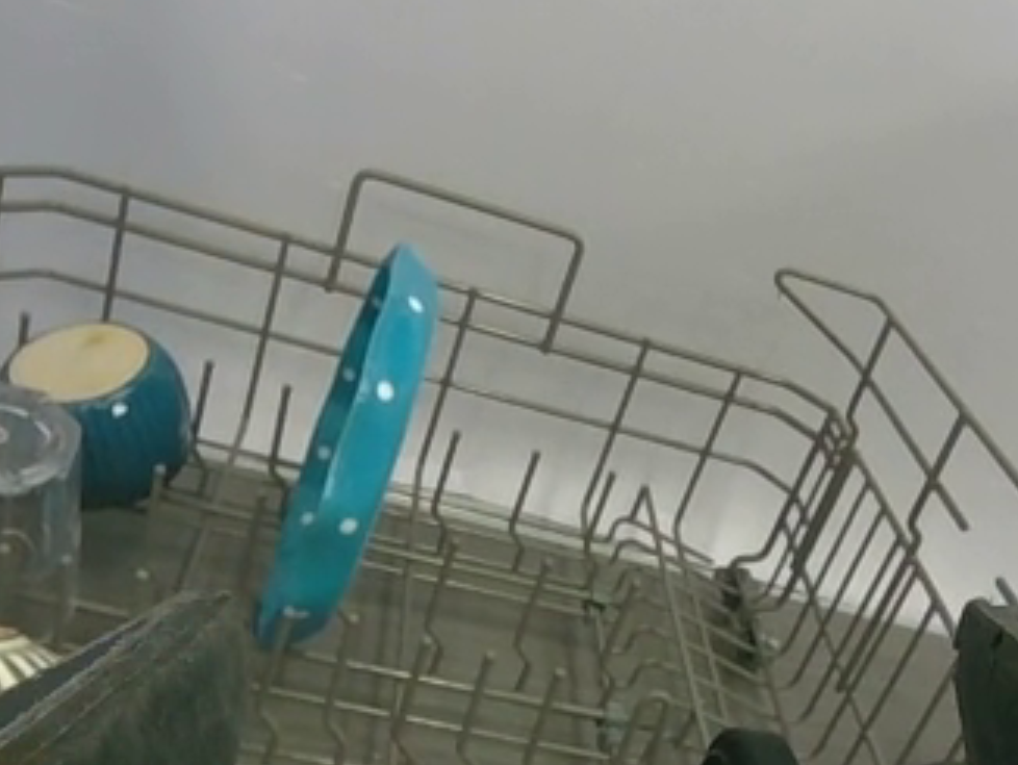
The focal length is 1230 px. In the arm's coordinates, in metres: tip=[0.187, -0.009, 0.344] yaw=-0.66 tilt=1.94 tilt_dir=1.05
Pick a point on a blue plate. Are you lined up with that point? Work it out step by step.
Blue plate: pixel (363, 419)
Going straight down, the gripper lands: below the image
Error right in the image ≈ -0.052 m
Error up in the image ≈ 0.314 m
Image right, in the arm's axes = (cos(yaw), sin(yaw)) = (cos(-0.66), sin(-0.66)) = (0.790, -0.613)
Image up, in the arm's axes = (-sin(yaw), cos(yaw)) = (0.613, 0.790)
Move = error right · image right + error up · image up = -0.052 · (0.790, -0.613) + 0.314 · (0.613, 0.790) = (0.151, 0.280) m
Target = tip + move = (0.187, -0.009) + (0.151, 0.280) = (0.338, 0.271) m
Distance to move = √(0.151² + 0.280²) = 0.318 m
Lined up (within 0.02 m)? 0.318 ≥ 0.02, so no
